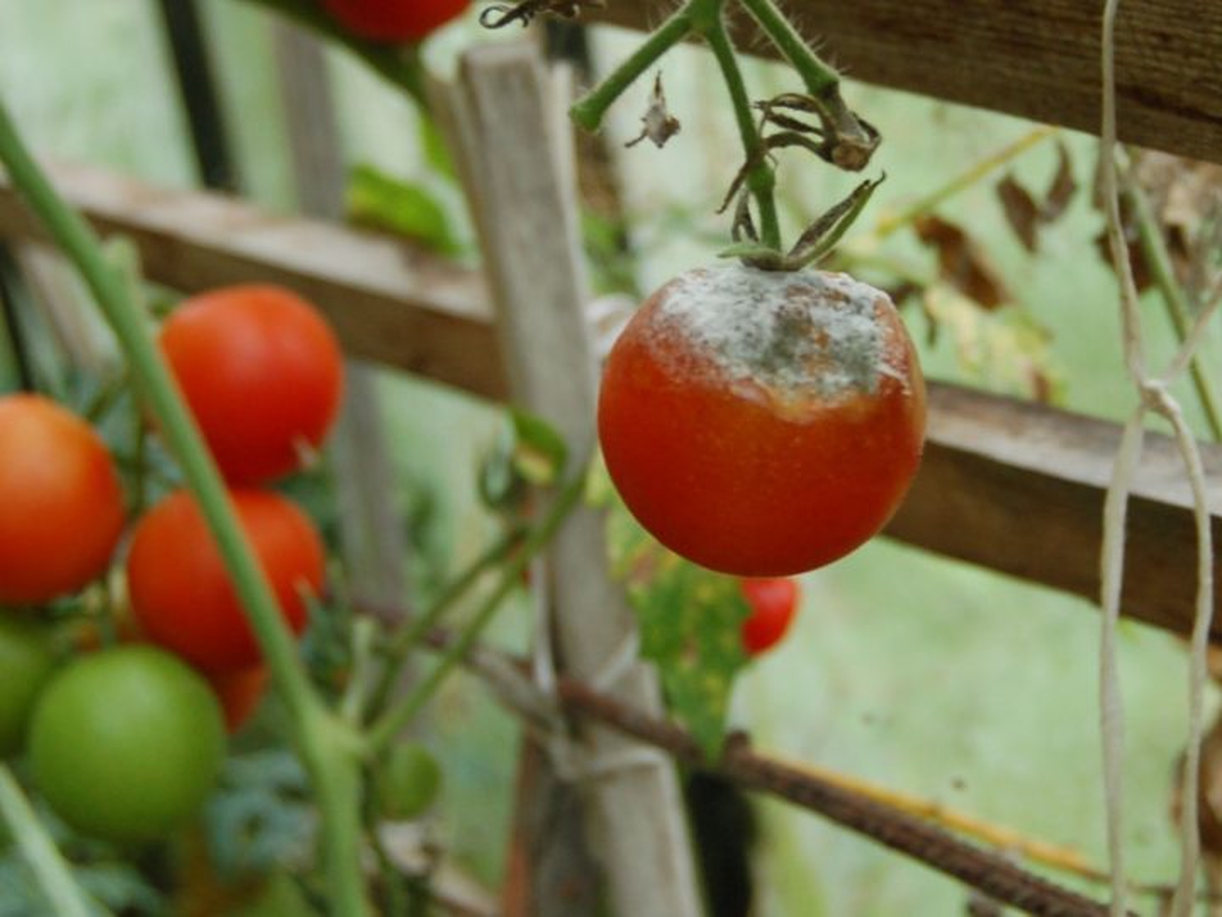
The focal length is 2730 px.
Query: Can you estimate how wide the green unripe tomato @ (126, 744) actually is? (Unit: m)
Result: Roughly 0.052 m
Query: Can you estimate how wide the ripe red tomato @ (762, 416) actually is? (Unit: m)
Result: Roughly 0.053 m
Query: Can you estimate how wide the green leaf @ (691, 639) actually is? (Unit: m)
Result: Roughly 0.026 m
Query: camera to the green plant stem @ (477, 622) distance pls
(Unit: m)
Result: Roughly 0.711 m
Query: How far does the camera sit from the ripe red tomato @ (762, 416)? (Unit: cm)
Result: Roughly 44.3 cm
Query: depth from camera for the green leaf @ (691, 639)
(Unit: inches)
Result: Roughly 25.6 in
